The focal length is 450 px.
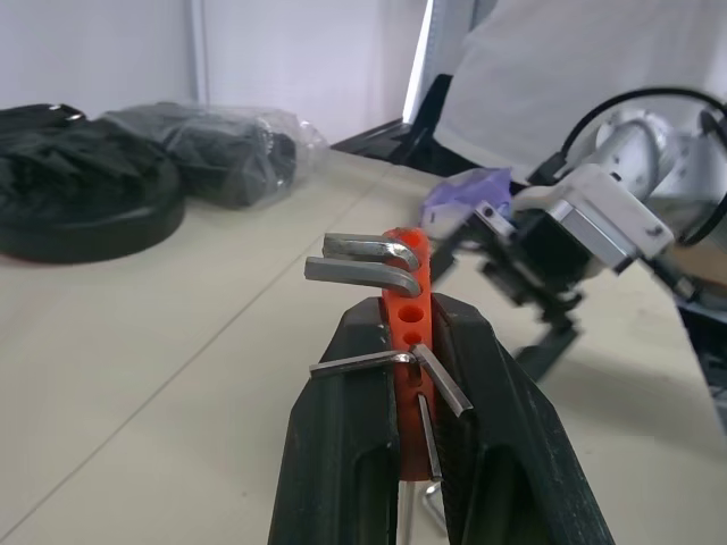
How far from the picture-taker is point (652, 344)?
0.411 meters

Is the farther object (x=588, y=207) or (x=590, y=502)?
(x=588, y=207)

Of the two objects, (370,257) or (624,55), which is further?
(624,55)

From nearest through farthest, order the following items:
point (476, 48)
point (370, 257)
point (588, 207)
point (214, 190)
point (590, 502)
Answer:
point (590, 502)
point (370, 257)
point (588, 207)
point (214, 190)
point (476, 48)

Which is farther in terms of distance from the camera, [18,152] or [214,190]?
[214,190]

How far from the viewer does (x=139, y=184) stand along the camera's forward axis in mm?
425

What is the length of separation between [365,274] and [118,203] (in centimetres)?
39.7

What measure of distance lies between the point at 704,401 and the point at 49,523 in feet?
1.475

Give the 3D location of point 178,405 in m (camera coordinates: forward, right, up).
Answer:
(0.285, -0.117, -0.084)

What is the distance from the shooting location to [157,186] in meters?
0.441

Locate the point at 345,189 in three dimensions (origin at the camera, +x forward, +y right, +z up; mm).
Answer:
(619, -23, 119)

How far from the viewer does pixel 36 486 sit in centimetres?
23.1

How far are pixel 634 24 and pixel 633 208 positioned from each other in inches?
17.50

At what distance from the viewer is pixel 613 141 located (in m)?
0.235

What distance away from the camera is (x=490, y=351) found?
0.071 meters

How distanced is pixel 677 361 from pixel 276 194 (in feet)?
1.479

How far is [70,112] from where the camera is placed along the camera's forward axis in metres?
0.481

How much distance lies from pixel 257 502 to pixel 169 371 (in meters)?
0.117

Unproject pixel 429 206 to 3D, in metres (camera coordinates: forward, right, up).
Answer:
(0.518, 0.078, 0.080)

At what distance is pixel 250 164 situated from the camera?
0.484m

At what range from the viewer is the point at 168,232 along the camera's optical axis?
450 mm

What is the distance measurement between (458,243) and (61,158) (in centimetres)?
36.2

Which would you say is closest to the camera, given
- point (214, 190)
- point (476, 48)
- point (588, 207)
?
point (588, 207)
